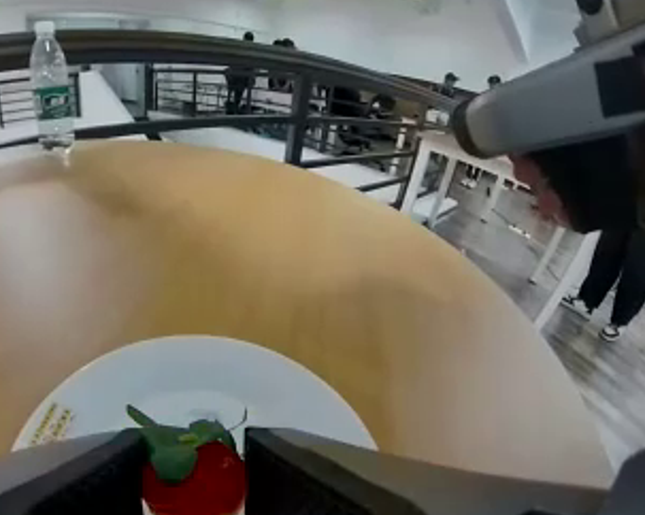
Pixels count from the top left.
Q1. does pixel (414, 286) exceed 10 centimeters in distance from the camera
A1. yes

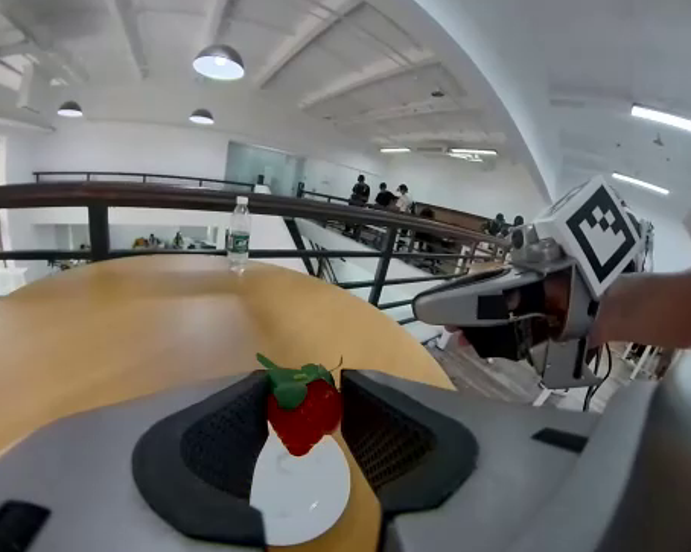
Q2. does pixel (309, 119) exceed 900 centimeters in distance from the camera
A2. no

